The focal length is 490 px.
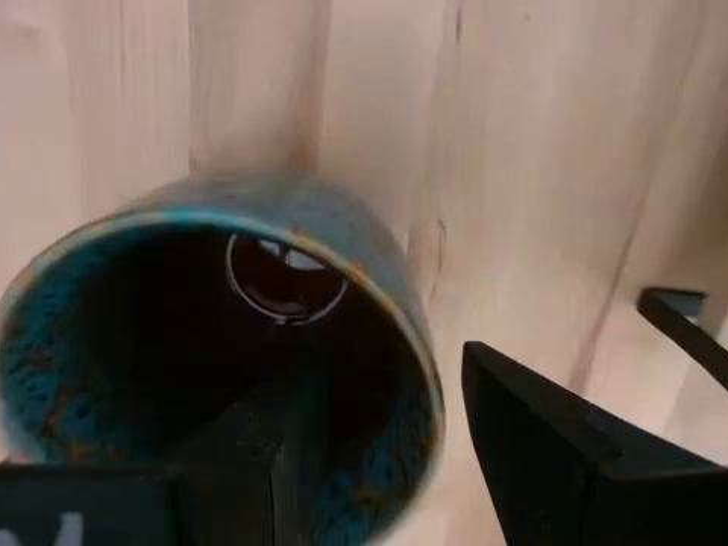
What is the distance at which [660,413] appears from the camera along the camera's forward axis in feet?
0.79

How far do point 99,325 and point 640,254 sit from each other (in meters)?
0.21

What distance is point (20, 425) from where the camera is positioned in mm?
105

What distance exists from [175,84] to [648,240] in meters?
0.20

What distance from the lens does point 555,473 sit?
6.8 cm

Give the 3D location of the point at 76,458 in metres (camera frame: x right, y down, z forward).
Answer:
(-0.069, 0.045, 0.115)

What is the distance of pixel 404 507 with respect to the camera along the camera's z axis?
11.4cm

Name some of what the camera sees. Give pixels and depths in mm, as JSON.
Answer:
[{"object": "dark mug", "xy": [214, 357], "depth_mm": 189}]

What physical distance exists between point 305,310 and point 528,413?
0.15 m

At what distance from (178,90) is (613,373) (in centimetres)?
22.7

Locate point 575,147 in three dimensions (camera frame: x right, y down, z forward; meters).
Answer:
(0.083, -0.049, 0.193)

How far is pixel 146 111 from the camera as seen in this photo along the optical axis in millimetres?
190

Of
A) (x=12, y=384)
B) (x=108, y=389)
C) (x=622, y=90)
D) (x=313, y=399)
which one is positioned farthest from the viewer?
(x=622, y=90)

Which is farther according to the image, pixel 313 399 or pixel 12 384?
pixel 12 384

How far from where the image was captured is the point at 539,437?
0.07 meters

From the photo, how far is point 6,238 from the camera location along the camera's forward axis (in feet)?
0.69

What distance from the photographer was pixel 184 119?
19.1cm

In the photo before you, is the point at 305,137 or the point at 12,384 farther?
the point at 305,137
